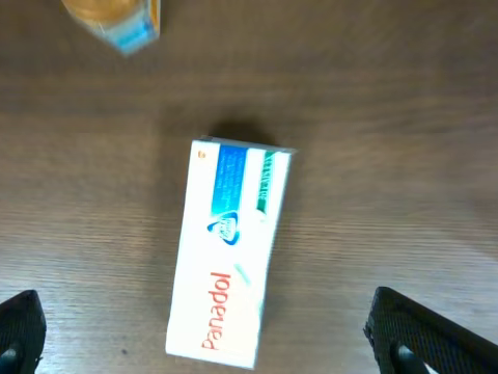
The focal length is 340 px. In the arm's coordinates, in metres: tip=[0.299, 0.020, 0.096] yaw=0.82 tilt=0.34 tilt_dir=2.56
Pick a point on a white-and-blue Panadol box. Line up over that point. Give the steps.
White-and-blue Panadol box: at (237, 171)
Where the gripper would land: (216, 234)
Error right in the image ≈ 0.009 m
Error up in the image ≈ 0.033 m
Image right, in the arm's axes = (cos(yaw), sin(yaw)) = (cos(0.82), sin(0.82)) = (0.682, 0.731)
Image up, in the arm's axes = (-sin(yaw), cos(yaw)) = (-0.731, 0.682)
Move = error right · image right + error up · image up = 0.009 · (0.682, 0.731) + 0.033 · (-0.731, 0.682) = (-0.018, 0.029) m
Target = tip + move = (0.299, 0.020) + (-0.018, 0.029) = (0.281, 0.049) m
Length of the move = √((-0.018)² + 0.029²) = 0.034 m
Lined up before moving (within 0.02 m)? 0.034 ≥ 0.02, so no
